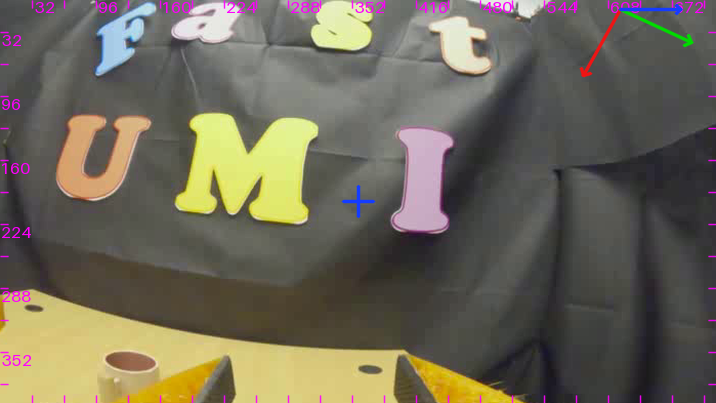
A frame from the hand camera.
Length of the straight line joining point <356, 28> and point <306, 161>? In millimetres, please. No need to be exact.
~591 millimeters

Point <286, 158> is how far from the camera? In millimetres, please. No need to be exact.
~863 millimeters

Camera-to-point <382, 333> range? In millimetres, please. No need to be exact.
~807 millimeters

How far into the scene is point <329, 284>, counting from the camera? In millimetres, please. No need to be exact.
~800 millimeters

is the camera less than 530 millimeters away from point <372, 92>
nope

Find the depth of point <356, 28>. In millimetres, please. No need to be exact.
~998 millimeters

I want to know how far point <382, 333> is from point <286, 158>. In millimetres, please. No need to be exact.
~594 millimeters

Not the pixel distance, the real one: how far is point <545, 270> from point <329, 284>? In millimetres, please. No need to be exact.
~595 millimeters

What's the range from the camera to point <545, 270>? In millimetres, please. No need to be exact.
~782 millimeters

